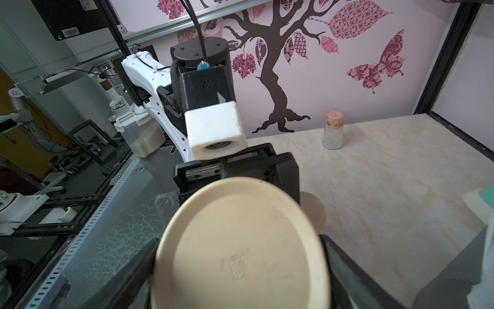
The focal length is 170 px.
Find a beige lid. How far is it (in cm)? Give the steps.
Position in the image: (240, 253)
Opposite edges: (160, 243), (320, 243)
Span in pixels = 320 - 160 = 160 px
Actual span ≈ 7.1 cm
Distance = focal length · actual span / span in pixels = 170 · 7.1 / 160 = 7.5 cm
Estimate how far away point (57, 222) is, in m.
0.64
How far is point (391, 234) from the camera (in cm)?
38.0
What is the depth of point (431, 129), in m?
0.56
